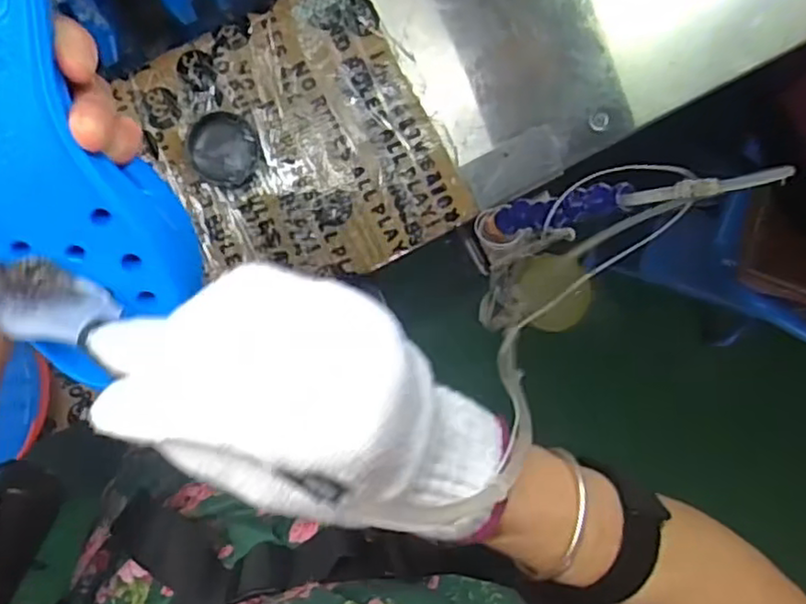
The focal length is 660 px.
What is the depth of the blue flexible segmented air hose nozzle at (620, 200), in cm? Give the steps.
Edges: (483, 231), (788, 166)
Physical span ≈ 24.1 cm
Apparent span = √((788 − 483)² + (231 − 166)²) = 312 px
Distance = focal length × physical span ÷ apparent span = 660 × 24.1 ÷ 312 = 51.0 cm
